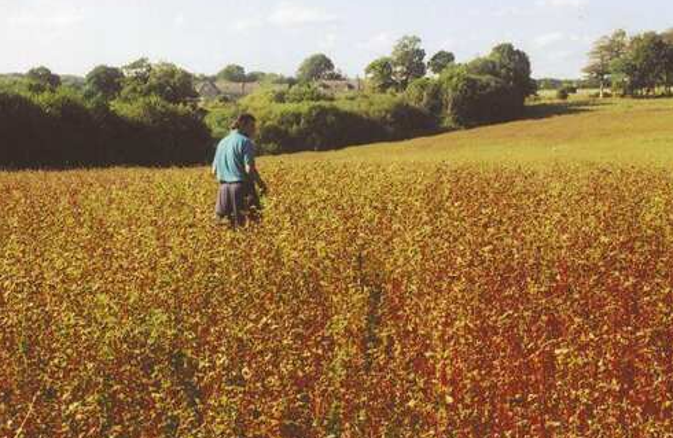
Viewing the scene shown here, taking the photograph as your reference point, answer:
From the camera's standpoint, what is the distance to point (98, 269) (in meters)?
8.10

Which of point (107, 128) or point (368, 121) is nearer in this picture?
point (107, 128)

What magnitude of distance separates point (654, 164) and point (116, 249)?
23.7m

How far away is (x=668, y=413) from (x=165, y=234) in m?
6.79

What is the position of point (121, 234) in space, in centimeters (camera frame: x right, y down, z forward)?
(-271, 19, 1014)

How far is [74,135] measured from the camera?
47.3 metres

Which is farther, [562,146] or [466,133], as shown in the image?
[466,133]

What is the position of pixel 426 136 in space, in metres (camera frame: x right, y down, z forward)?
(8.61, -7.97, 79.24)

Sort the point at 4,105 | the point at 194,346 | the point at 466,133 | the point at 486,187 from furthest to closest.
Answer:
1. the point at 466,133
2. the point at 4,105
3. the point at 486,187
4. the point at 194,346

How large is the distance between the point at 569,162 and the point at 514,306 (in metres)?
23.1

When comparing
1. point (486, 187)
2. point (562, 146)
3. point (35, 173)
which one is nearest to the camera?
point (486, 187)

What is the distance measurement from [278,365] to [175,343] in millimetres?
1151

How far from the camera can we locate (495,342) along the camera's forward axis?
6371 mm

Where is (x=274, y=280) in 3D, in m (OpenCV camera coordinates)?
(-0.62, 0.61, 8.06)

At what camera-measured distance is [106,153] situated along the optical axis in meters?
49.4

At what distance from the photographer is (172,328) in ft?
21.6

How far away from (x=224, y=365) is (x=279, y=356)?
426 millimetres

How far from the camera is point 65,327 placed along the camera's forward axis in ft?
20.3

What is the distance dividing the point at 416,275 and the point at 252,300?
5.40 ft

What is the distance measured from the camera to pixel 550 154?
141 ft

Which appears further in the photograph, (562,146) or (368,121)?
(368,121)

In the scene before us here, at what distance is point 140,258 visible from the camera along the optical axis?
27.3 ft

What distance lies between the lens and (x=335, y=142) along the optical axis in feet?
247
